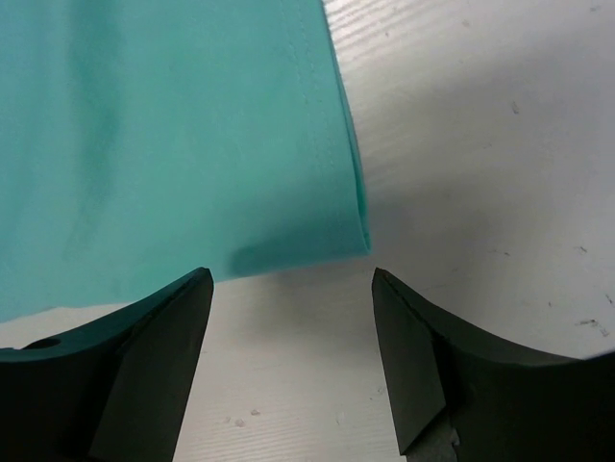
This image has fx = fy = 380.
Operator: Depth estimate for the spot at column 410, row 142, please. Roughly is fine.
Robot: Around 0.15 metres
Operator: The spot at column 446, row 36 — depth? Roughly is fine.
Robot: Around 0.13 metres
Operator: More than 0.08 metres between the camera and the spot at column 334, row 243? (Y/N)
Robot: Y
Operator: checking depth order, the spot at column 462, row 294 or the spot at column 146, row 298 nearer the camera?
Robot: The spot at column 146, row 298
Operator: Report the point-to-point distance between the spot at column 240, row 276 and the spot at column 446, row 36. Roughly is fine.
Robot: Around 0.13 metres
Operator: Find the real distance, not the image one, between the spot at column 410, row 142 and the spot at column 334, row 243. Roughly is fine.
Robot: Around 0.05 metres
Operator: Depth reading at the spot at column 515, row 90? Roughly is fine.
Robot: Around 0.14 metres
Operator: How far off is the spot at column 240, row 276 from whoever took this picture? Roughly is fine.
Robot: Around 0.19 metres
